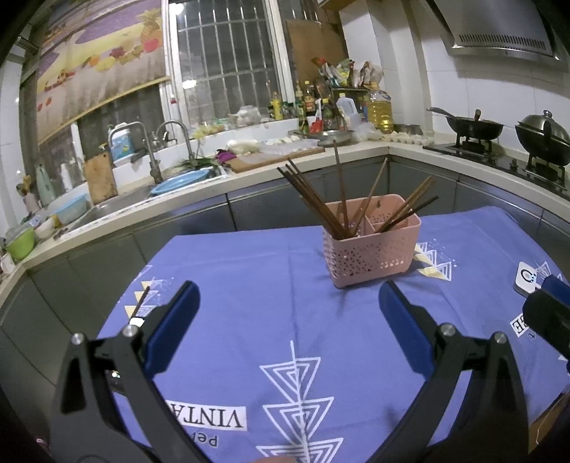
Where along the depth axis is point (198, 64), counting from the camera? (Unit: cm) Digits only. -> 105.2
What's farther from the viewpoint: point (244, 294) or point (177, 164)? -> point (177, 164)
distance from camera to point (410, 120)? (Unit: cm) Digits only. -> 111.3
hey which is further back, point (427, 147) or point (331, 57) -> point (331, 57)
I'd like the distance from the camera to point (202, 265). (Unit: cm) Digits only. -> 47.5
